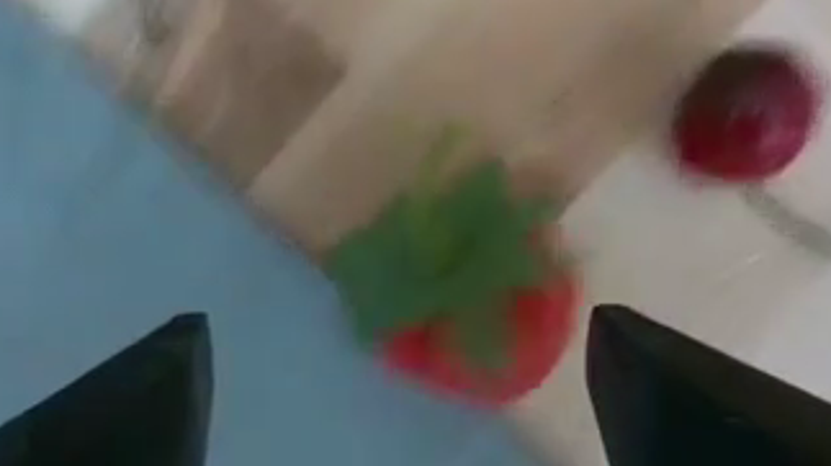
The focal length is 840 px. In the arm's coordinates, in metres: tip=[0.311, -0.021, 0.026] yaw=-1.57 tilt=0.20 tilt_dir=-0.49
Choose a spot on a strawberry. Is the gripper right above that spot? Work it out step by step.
Strawberry: pixel (461, 302)
Going straight down, the gripper lands at: (364, 282)
Offset right in the image: about 0.015 m
Offset up in the image: about -0.002 m
Image right, in the arm's axes = (cos(yaw), sin(yaw)) = (cos(-1.57), sin(-1.57)) = (0.001, -1.000)
Image up, in the arm's axes = (-sin(yaw), cos(yaw)) = (1.000, 0.001)
Move = offset right * image right + offset up * image up = 0.015 * (0.001, -1.000) + (-0.002) * (1.000, 0.001) = (-0.002, -0.015) m
New position = tip + move = (0.311, -0.021) + (-0.002, -0.015) = (0.309, -0.036) m
Distance to move = sqrt((-0.002)^2 + (-0.015)^2) = 0.015 m
Lined up (within 0.02 m)? 0.015 < 0.02, so yes
